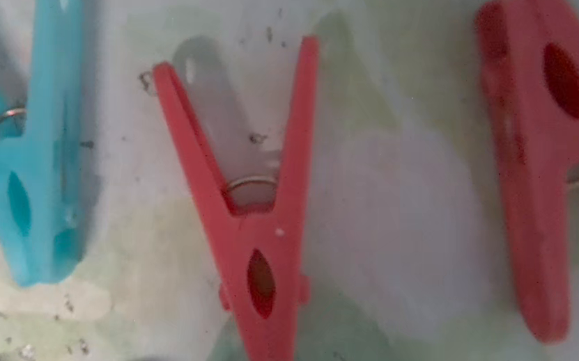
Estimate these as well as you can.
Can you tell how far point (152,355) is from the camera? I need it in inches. 3.9 in
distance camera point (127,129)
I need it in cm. 9.2 cm
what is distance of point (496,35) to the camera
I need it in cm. 8.7 cm
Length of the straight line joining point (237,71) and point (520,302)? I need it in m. 0.067 m
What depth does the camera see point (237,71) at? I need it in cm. 9.2 cm
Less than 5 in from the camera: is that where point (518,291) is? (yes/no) yes
